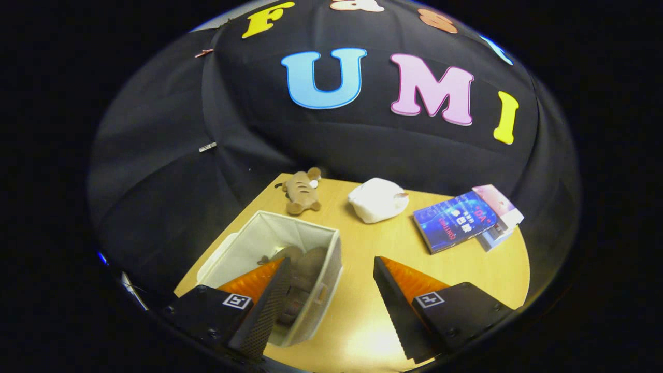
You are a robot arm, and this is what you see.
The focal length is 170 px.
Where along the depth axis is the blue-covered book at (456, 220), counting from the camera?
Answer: 42.3 centimeters
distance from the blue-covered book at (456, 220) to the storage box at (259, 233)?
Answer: 54.9 centimeters
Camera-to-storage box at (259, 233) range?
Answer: 35.3 centimeters
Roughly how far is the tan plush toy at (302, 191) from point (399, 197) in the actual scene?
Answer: 32.4 centimeters
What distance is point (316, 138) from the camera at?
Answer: 69.4 centimeters
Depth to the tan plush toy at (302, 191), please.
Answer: 58.8 centimeters
